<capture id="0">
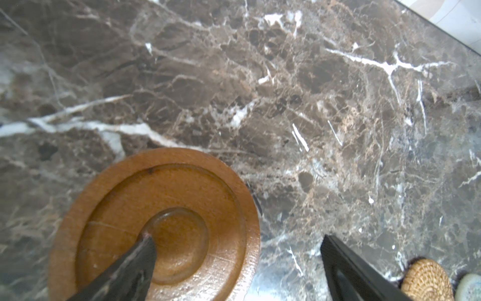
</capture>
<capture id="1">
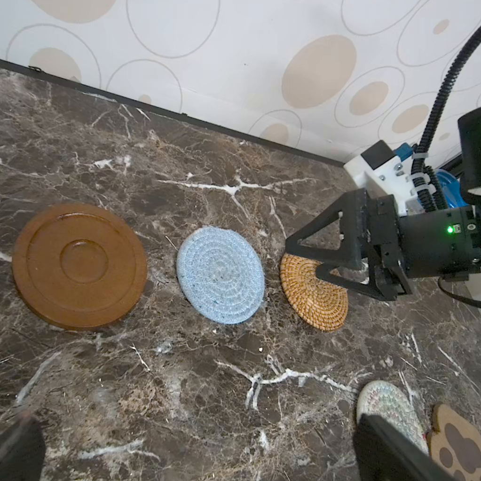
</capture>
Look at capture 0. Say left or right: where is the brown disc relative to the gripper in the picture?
right

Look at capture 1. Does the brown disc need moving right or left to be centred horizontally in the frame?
left

